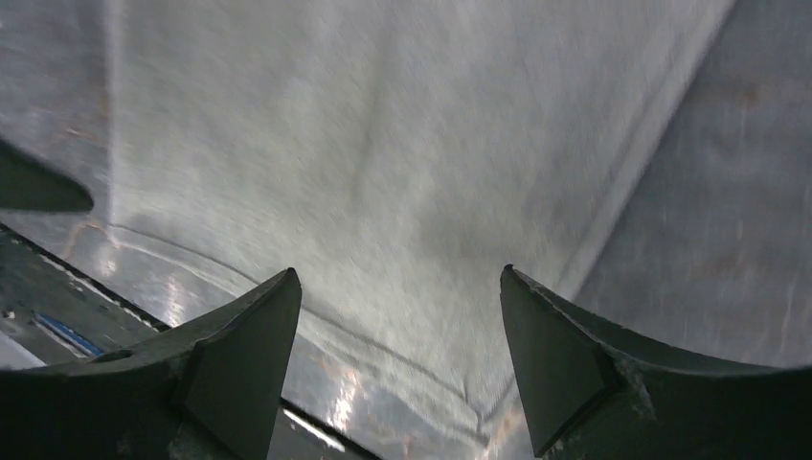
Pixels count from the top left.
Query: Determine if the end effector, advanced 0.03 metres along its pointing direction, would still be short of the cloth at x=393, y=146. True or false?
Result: True
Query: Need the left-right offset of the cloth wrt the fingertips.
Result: Maybe 0.003 metres to the left.
